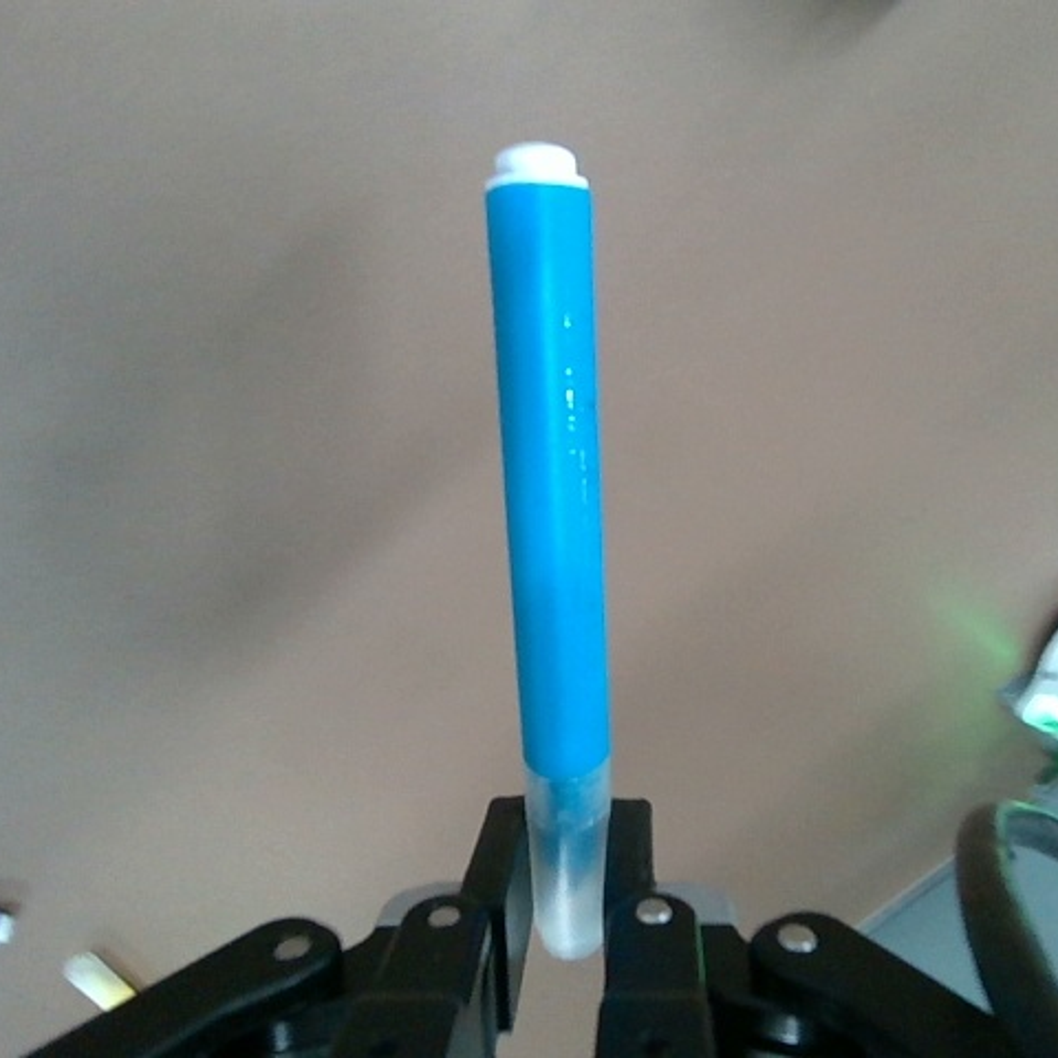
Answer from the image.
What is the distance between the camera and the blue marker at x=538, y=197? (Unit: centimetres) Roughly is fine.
11 centimetres

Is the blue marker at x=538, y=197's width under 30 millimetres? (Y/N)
Y

